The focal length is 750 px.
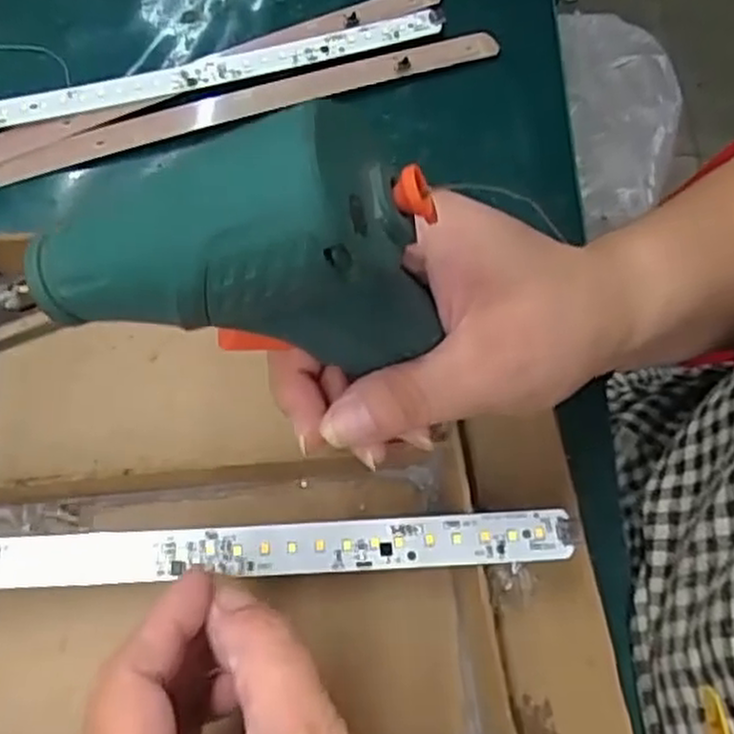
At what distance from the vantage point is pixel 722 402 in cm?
29.4

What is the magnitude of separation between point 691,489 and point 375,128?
0.754 ft

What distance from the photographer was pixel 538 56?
1.388 ft

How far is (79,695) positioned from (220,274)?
0.201 metres

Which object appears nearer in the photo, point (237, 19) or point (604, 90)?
point (237, 19)

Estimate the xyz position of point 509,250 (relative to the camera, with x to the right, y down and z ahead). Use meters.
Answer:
(0.043, -0.036, 0.233)

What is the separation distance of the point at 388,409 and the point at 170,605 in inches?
3.27

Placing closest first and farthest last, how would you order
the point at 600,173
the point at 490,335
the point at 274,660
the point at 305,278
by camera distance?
the point at 305,278 → the point at 274,660 → the point at 490,335 → the point at 600,173

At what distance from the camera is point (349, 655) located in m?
0.308

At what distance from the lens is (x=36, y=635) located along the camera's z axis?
0.290 metres

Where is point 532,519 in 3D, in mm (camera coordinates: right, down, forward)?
(59, 55, 291)

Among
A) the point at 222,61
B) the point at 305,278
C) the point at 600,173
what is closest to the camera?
the point at 305,278

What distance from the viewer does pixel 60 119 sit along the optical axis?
372 millimetres

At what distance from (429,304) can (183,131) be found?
21.3 centimetres

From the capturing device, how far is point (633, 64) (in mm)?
787

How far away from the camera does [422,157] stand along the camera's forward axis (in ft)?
1.319

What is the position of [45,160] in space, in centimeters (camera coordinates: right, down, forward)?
(-16.6, -10.6, 36.5)

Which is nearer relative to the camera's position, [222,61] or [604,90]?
[222,61]

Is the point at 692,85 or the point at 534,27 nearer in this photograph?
the point at 534,27

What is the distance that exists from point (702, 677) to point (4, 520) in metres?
0.255

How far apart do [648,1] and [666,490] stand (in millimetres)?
1510

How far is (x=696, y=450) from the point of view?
30.3cm

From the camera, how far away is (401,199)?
177 millimetres
